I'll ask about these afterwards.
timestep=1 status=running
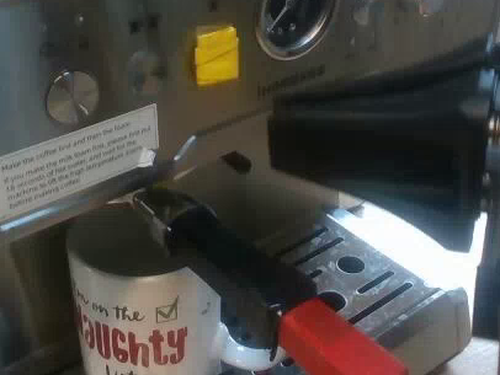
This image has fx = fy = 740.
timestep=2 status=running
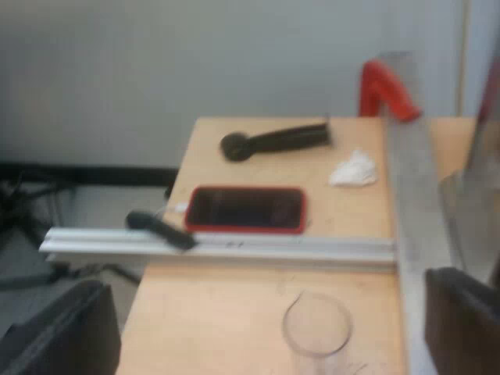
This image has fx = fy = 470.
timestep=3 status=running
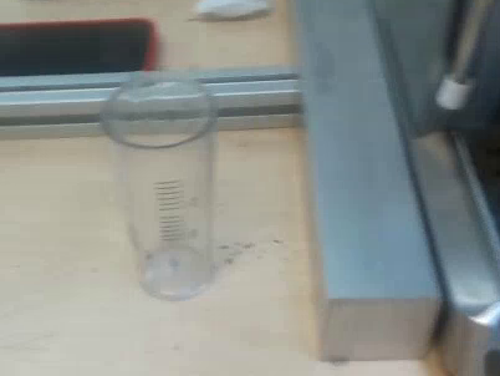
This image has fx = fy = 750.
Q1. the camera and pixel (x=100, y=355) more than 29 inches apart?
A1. nope

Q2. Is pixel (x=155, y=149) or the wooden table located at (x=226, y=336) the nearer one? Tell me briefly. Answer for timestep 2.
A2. The wooden table located at (x=226, y=336) is nearer.

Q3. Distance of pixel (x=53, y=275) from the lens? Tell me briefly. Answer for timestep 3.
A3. About 16 inches from the camera.

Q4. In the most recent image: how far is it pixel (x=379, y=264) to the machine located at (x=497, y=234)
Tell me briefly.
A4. 2 inches

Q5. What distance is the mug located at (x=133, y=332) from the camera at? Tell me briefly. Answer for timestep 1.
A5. Estimated at 15 inches.

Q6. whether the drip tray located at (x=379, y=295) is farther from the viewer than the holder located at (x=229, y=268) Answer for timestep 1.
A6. yep

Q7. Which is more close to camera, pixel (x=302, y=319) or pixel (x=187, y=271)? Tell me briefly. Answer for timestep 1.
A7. Pixel (x=302, y=319) is nearer.

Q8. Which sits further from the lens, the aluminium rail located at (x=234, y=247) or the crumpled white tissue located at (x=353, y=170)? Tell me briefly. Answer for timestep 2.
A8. The crumpled white tissue sits farther back.

